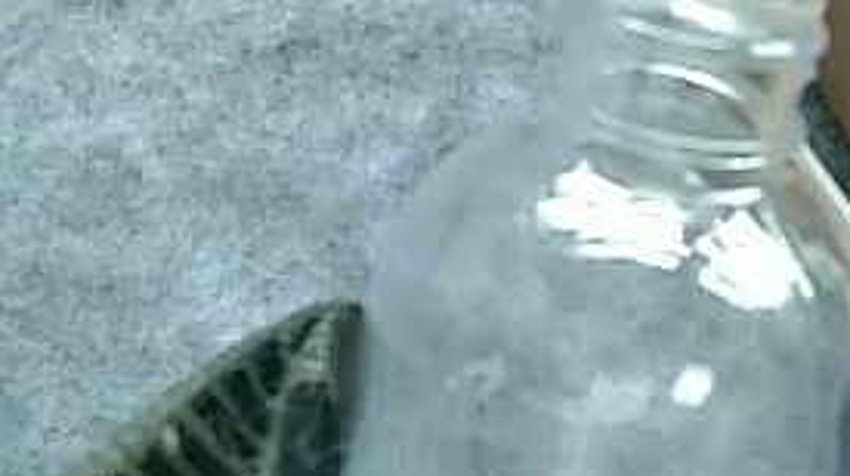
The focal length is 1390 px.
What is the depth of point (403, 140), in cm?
20.9
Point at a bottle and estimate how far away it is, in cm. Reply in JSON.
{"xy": [616, 360], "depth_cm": 10.9}
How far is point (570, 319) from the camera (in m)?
0.110
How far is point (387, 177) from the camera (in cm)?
20.6
